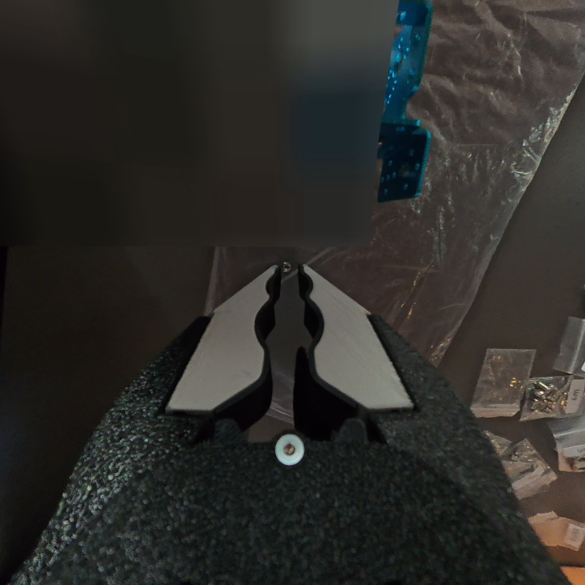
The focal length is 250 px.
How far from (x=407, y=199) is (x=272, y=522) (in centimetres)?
16.3

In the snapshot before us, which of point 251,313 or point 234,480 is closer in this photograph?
point 234,480

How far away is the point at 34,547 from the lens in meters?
0.217

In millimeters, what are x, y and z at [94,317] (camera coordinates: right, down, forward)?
(-132, 17, 163)

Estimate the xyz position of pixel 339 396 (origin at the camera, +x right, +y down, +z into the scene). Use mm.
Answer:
(13, 28, 66)

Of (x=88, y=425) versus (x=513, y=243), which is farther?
(x=88, y=425)

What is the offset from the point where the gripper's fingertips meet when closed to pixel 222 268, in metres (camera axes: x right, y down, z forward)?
(-0.044, 0.000, 0.006)

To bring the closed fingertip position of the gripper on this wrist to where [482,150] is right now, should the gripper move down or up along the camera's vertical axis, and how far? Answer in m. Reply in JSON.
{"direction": "up", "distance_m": 0.069}

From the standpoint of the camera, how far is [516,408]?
0.636 ft

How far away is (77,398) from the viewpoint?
0.178 meters

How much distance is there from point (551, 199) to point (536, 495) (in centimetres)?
25.8

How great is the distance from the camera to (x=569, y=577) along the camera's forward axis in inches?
9.45

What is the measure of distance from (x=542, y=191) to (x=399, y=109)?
12.6 cm

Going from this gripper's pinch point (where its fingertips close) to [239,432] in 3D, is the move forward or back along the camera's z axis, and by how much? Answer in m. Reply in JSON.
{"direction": "back", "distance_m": 0.094}

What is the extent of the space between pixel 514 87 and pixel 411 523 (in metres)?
0.208

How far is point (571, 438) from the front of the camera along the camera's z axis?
19.4 cm

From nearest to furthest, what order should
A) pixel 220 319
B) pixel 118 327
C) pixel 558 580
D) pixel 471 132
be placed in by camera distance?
1. pixel 558 580
2. pixel 220 319
3. pixel 471 132
4. pixel 118 327

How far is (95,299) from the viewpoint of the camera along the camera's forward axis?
0.160 m

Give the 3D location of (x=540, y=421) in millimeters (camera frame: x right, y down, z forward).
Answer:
(202, 105, 200)

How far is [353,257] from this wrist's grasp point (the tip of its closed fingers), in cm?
4.2

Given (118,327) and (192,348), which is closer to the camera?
(192,348)

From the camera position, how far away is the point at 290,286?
16.3 centimetres

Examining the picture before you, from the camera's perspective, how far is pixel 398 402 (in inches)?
2.54

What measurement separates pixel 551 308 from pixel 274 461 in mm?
224

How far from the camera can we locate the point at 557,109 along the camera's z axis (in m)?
0.140

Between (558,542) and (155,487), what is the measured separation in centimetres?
39.6

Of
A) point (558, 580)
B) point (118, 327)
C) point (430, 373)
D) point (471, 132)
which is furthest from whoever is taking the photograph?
point (118, 327)
